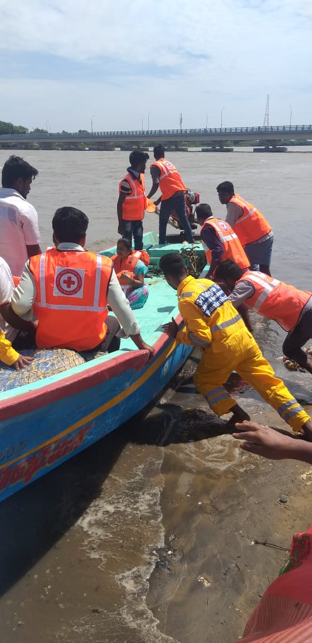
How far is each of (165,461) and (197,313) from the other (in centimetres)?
105

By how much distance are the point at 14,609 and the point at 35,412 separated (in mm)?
914

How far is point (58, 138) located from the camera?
61750 millimetres

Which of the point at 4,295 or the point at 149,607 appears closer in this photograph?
the point at 149,607

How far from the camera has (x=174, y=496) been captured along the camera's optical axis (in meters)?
2.89

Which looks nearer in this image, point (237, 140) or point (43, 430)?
point (43, 430)

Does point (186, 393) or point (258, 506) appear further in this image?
point (186, 393)

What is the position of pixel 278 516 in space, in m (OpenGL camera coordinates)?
(0.71, -1.12, -2.71)

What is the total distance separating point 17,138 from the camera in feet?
208

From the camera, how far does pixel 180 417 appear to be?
152 inches

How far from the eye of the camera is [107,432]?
10.6ft

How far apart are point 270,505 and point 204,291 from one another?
1457 millimetres

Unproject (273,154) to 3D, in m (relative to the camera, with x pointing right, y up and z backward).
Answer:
(12.65, 18.00, -50.47)

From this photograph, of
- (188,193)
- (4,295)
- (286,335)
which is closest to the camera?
(4,295)

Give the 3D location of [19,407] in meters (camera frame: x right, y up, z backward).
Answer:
(-0.62, -0.39, -2.12)

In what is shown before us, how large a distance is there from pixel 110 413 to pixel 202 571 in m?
1.12

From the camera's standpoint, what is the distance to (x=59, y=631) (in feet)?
6.88

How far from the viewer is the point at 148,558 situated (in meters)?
2.46

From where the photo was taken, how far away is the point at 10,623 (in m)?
2.14

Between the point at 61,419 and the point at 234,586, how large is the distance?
1.20 metres

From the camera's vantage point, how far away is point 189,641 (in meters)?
2.04

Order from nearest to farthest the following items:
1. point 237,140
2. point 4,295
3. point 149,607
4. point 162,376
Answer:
point 149,607
point 4,295
point 162,376
point 237,140

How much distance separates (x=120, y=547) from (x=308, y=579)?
185cm
